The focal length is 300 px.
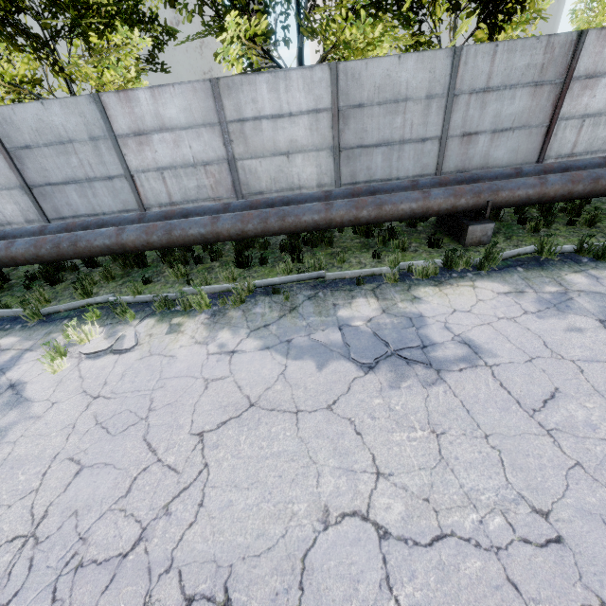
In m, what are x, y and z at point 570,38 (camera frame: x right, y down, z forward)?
(6.25, -6.19, 7.08)

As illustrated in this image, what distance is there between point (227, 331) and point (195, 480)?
96.5 inches

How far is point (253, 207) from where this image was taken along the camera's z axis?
707 centimetres

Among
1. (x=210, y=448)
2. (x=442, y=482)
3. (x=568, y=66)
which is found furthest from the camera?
(x=568, y=66)

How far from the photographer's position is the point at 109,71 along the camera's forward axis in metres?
11.4

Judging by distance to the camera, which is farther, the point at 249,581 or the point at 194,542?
the point at 194,542

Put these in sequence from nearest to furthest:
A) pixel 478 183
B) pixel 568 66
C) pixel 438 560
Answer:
pixel 438 560 → pixel 478 183 → pixel 568 66

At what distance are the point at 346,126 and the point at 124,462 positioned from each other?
8457mm

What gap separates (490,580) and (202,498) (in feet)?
8.44

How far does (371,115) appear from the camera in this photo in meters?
7.80

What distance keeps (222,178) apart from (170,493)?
7.82 metres

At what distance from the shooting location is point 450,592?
2.32 meters

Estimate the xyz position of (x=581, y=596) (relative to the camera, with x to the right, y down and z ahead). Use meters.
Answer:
(2.05, 2.16, 2.23)

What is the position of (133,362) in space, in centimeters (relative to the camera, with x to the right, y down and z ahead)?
(-270, 95, 484)

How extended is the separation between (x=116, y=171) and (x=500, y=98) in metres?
10.3

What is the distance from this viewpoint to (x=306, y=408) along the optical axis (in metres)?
3.80

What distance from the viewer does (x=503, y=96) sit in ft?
25.3

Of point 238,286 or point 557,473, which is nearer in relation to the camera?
point 557,473

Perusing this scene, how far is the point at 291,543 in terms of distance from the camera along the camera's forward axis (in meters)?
2.68

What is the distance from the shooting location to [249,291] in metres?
6.09

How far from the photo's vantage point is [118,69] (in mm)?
11969

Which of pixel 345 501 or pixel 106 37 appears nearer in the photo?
pixel 345 501

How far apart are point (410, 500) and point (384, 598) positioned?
77 centimetres
